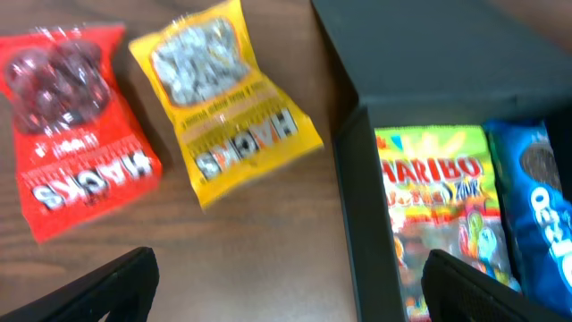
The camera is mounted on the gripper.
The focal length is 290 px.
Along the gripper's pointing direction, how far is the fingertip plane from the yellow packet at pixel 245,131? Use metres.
0.155m
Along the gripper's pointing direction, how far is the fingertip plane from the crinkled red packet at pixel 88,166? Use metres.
0.122m
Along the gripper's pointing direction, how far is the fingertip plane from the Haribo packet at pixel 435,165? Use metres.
0.154m
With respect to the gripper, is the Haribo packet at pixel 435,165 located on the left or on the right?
Right
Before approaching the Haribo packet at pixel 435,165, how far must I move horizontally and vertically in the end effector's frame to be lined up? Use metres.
0.129m to the right, then 0.041m down
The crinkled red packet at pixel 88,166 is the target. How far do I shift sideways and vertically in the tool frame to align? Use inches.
5.9in to the left, then 1.0in down
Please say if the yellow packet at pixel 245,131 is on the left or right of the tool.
Left
